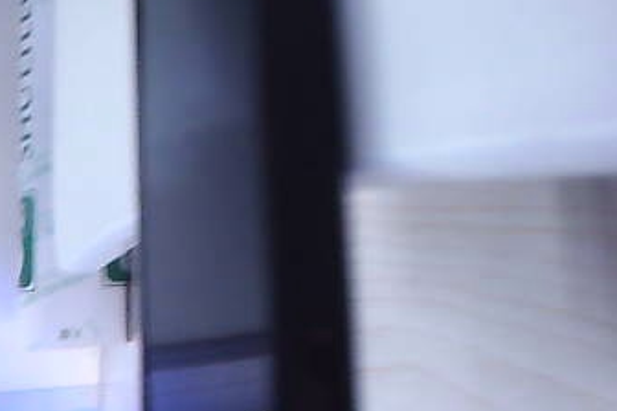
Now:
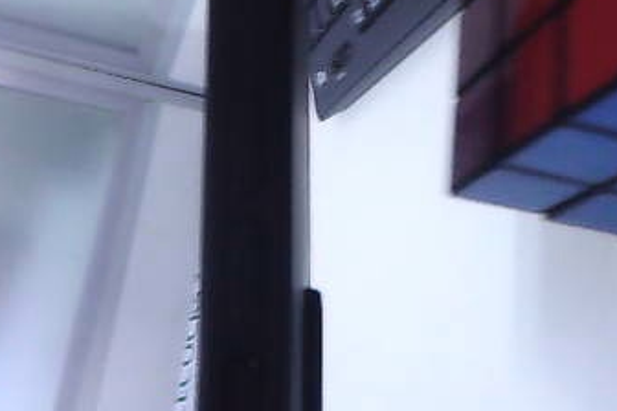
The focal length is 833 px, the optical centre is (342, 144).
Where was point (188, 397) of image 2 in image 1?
[34, 15]
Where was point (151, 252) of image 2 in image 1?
out of view
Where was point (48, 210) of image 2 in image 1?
out of view
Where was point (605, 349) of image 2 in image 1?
out of view
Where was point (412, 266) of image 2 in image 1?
out of view
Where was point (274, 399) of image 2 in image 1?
on the gripper
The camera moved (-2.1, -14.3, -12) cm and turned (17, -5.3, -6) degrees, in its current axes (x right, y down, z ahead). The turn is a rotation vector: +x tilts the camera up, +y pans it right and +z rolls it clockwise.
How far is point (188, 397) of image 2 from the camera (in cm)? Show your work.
Same point in image 1: (34, 15)
Lens distortion: small
Without the rotation = (34, 15) rotated by (-17, 5.3, 6) degrees = (123, 237)
Shift in y = 237 − 397 = -160 px
Pixels from centre = 237 − 144 = 93 px
Depth = (focal length × move down − pixels from centre × move ahead) / shift = (833 × (-14.3) − 93 × (-12)) / (-160) = (-11911.9 − (-1116)) / (-160) = -10795.9 / (-160) = 67.5 cm
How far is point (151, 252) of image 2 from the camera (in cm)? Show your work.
Same point in image 1: out of view, so can't triangulate
Estimated depth ≈ 82.6 cm
